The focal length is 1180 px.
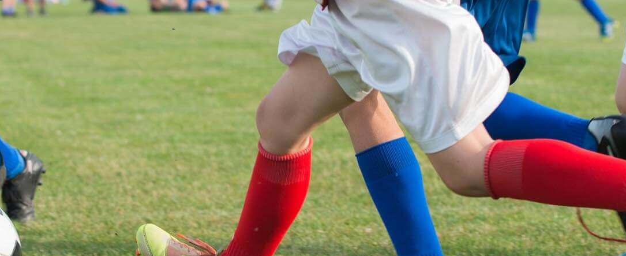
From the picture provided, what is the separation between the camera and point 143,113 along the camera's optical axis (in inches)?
292

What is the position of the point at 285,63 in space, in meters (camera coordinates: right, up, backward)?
(-0.06, 0.15, -2.73)

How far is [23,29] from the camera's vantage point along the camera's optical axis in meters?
15.5

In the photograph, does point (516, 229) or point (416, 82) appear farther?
point (516, 229)

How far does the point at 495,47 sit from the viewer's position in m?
3.52

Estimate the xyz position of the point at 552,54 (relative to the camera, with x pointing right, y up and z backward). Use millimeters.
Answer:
(2119, 660, -10836)

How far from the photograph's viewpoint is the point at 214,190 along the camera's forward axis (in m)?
5.01

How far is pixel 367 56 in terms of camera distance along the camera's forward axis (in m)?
2.54

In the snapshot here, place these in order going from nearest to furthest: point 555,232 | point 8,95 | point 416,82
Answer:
1. point 416,82
2. point 555,232
3. point 8,95

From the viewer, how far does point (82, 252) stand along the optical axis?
390 centimetres

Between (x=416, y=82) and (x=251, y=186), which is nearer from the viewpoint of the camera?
(x=416, y=82)

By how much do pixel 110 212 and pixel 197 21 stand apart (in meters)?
12.1

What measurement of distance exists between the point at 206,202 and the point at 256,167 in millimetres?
1863

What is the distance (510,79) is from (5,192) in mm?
2158

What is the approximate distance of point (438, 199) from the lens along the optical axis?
15.8 feet

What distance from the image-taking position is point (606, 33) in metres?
12.5

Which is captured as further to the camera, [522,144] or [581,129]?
[581,129]

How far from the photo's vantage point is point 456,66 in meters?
2.47

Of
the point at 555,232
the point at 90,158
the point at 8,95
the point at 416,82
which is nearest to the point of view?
the point at 416,82

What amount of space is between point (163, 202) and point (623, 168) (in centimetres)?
260

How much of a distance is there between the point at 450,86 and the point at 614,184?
380 mm

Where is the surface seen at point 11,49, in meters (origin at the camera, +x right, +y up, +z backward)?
(-3.20, 0.83, -12.34)
